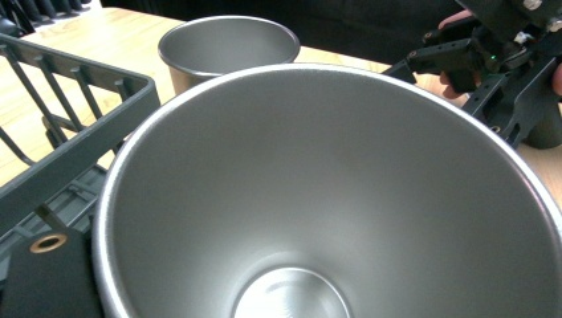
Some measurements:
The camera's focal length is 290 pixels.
The segment joining the surface at (3, 160) and the surface at (350, 20) has a length of 107.8 centimeters.
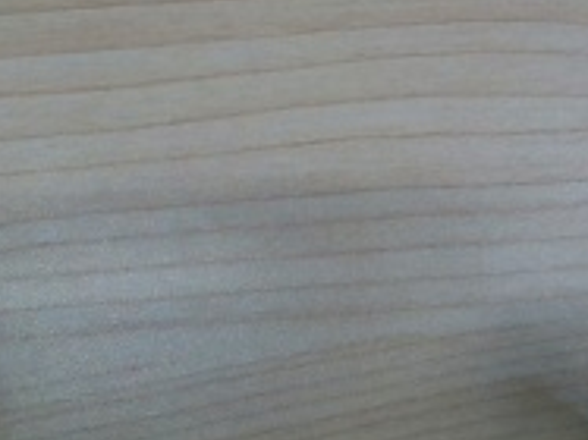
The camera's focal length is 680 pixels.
The segment joining the surface at (548, 7) and the surface at (73, 26) has a length of 9.0 centimeters.
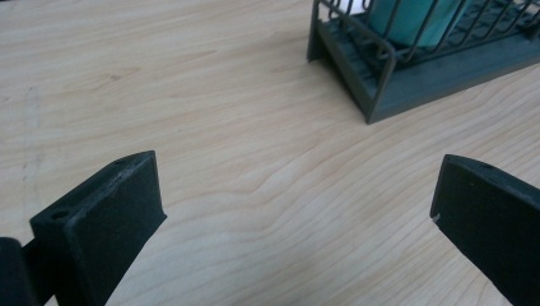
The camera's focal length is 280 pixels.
The segment joining the surface at (124, 140) and the surface at (41, 98) has a length of 9.0 centimeters.
